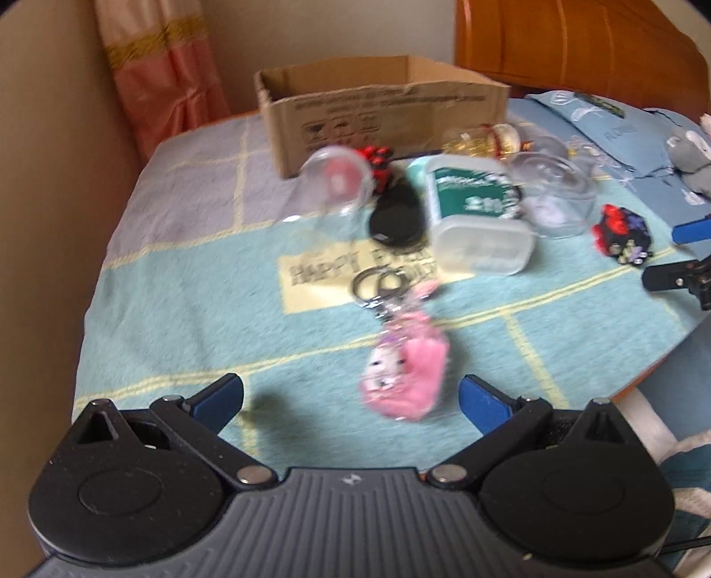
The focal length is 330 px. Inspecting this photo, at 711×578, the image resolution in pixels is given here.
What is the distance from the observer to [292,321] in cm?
18.4

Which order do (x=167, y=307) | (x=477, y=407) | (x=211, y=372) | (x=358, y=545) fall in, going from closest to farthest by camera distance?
(x=358, y=545) → (x=477, y=407) → (x=211, y=372) → (x=167, y=307)

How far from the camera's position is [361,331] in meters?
0.18

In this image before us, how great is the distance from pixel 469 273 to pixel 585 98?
0.89 m

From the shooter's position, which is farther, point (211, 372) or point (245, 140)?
point (245, 140)

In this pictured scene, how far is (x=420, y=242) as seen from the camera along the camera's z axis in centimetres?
22.0

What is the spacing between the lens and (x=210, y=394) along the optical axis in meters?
0.11

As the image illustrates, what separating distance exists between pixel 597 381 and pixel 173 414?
19.6 cm

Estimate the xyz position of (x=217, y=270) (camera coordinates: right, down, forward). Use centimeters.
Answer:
(-9.3, -1.9, 21.6)

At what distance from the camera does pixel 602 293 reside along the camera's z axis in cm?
18.2

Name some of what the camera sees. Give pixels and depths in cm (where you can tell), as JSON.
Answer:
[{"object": "white MEDICAL bottle", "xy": [478, 218], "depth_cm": 17.2}, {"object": "pink curtain", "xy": [165, 76], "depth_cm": 49.0}, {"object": "pink rabbit keychain", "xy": [407, 369], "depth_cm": 13.8}, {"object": "clear cup", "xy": [338, 191]}]

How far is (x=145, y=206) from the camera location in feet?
0.89

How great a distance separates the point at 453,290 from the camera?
191 millimetres

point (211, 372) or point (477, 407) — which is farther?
point (211, 372)

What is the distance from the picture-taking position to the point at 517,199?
185 millimetres

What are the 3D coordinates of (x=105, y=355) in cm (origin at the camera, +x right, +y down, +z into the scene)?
(-16.0, 3.7, 17.0)

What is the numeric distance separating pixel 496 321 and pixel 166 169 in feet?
1.23

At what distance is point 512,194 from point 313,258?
13.7 centimetres
